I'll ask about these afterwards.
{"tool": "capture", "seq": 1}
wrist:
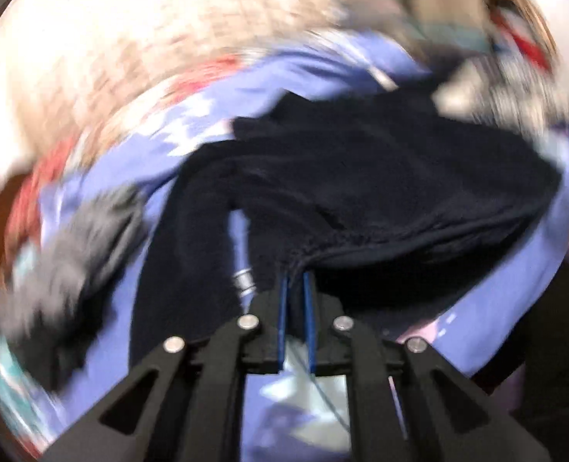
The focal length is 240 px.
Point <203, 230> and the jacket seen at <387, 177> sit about 23.1 cm from each other.
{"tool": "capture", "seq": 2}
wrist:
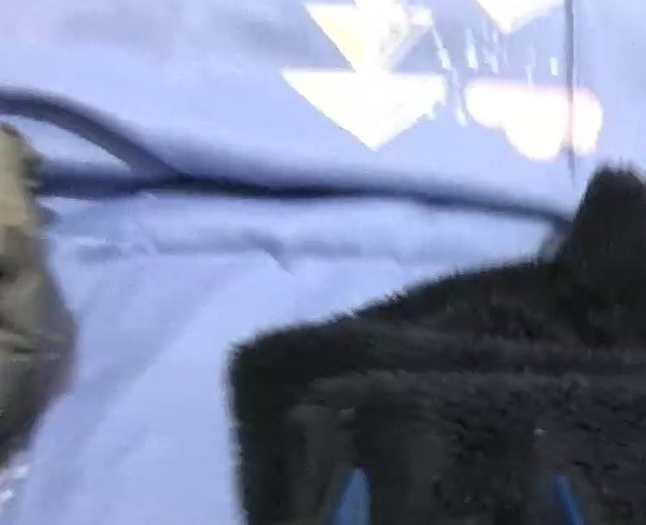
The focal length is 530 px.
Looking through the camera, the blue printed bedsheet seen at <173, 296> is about 26.0 cm away.
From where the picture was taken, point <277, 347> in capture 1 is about 7.1 cm away.
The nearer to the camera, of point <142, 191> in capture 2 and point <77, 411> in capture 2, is point <77, 411> in capture 2.
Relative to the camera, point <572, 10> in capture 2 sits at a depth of 29.4 cm.
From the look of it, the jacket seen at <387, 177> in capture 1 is 25.6 cm from the camera.
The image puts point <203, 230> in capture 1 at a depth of 28.4 cm.
